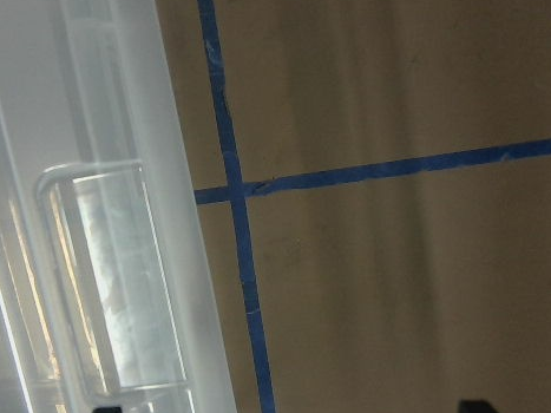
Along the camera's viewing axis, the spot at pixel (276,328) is 38.0 cm out.
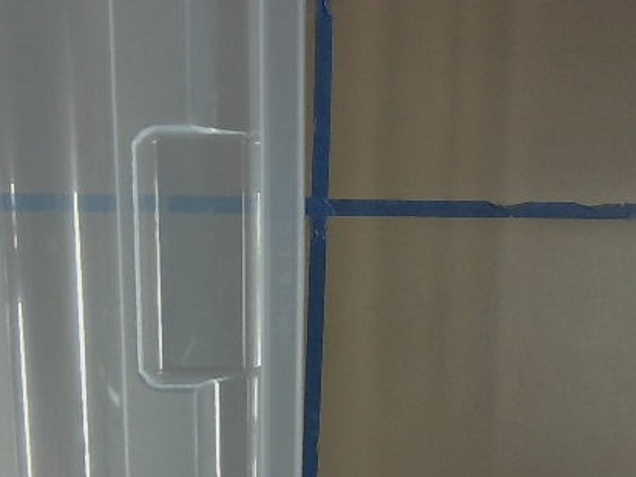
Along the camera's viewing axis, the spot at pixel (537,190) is 44.2 cm out.
